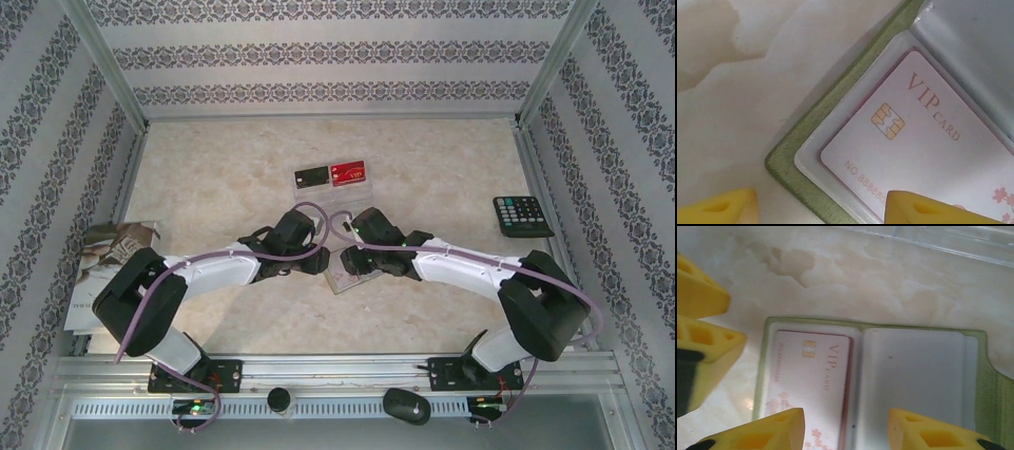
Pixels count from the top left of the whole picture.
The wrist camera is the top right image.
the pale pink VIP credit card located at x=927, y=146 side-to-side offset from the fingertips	right 0.04 meters
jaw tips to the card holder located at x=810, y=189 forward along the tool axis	0.03 meters
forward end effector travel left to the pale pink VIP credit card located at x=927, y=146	0.04 meters
